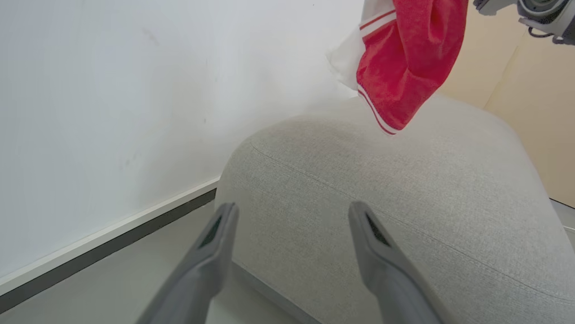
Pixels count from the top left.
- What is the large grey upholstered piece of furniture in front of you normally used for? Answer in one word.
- Sitting
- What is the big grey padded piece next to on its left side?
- A white wall
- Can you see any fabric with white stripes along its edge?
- Yes, there is fabric with white stripes along its edge.
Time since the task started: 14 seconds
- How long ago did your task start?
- Your task started 14 seconds ago.
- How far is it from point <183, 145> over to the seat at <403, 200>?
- 495 mm.
